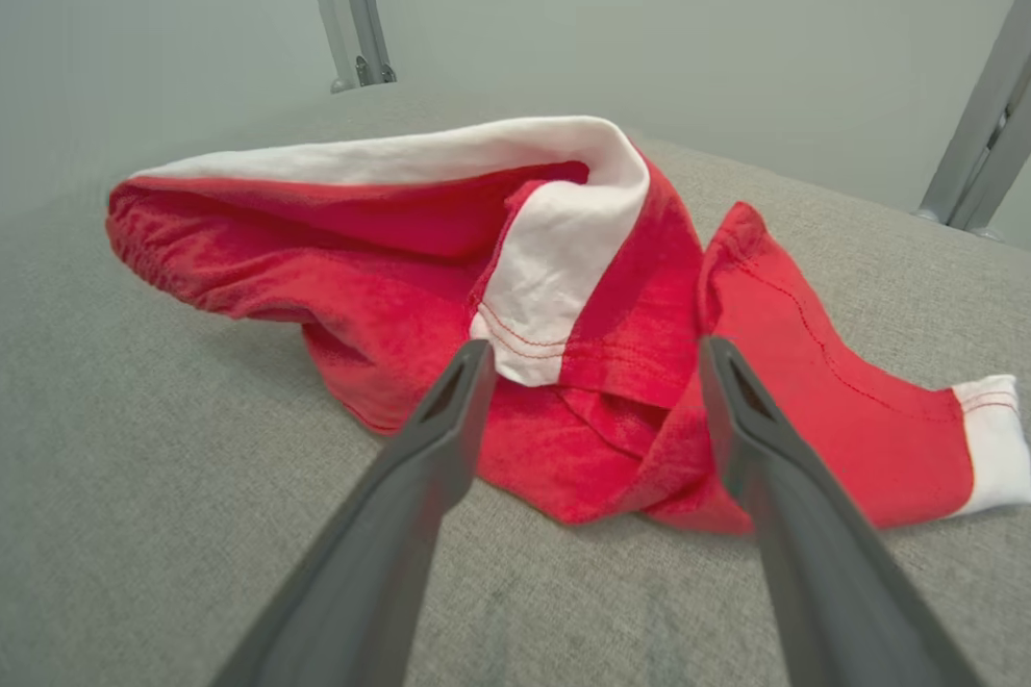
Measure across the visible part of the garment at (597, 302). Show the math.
True size ≈ 12.5 cm
Opposite edges: (491, 483), (669, 182)
Size in the image = √((669 - 491)² + (483 - 182)²) = 350 px
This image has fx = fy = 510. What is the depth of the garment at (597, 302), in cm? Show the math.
Distance = focal length × true size / size in the image = 510 × 12.5 / 350 = 18.2 cm
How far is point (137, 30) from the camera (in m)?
0.640
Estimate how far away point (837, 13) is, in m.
0.537
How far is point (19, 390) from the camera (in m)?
0.242
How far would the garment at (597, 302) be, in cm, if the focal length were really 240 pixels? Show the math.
Distance = focal length × true size / size in the image = 240 × 12.5 / 350 = 8.6 cm
